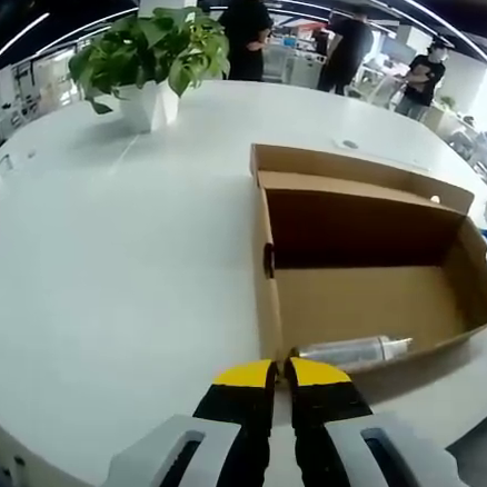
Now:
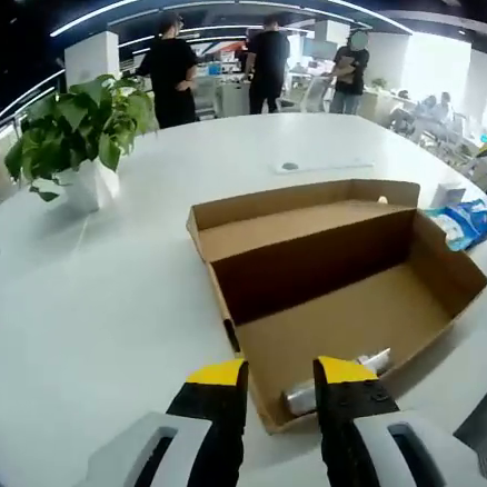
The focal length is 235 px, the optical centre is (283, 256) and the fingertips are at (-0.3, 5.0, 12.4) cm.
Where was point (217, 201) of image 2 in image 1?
[278, 147]
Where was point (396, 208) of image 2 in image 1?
[448, 208]
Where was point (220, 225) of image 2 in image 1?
[276, 170]
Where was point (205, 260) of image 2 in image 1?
[260, 186]
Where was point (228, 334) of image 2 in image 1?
[264, 259]
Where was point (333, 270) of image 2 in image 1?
[374, 245]
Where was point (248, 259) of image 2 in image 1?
[302, 200]
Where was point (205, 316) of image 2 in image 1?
[239, 253]
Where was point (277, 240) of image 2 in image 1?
[336, 192]
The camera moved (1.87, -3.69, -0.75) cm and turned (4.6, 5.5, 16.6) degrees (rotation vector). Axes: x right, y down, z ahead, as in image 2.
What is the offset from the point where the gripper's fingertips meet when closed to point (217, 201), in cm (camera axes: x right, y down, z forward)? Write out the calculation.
In image 1: (278, 147)
Lens distortion: too large to triangulate
Depth by eye ≈ 33.6 cm
Right of the camera ≈ -9.8 cm
Down from the camera ≈ -8.1 cm
From the fingertips = (right, down, depth) − fingertips = (-9.8, -8.1, 33.6) − (-0.3, 5.0, 12.4) = (-9.5, -13.1, 21.2) cm
Would closing now pinch that exact spot? no
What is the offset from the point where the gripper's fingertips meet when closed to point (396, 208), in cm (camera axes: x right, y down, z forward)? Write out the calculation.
In image 1: (448, 208)
Lens distortion: too large to triangulate
Depth by eye ≈ 30.1 cm
Right of the camera ≈ 16.1 cm
Down from the camera ≈ -6.8 cm
From the fingertips = (right, down, depth) − fingertips = (16.1, -6.8, 30.1) − (-0.3, 5.0, 12.4) = (16.4, -11.8, 17.7) cm
Would closing now pinch that exact spot? no
